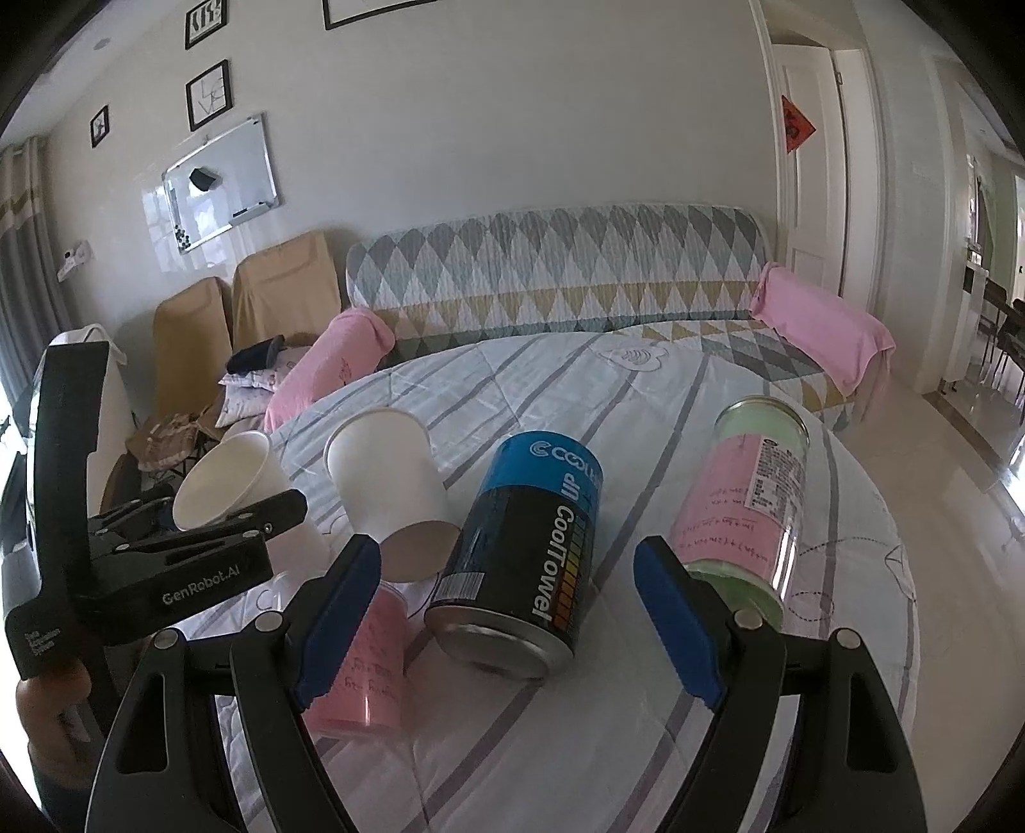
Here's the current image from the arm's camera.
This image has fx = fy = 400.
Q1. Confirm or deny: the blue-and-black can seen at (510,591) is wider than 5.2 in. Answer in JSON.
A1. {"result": false}

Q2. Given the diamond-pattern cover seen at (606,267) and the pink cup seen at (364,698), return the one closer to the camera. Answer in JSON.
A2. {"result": "pink cup"}

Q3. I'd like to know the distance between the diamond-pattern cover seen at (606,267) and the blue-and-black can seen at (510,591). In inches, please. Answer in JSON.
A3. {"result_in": 51.8}

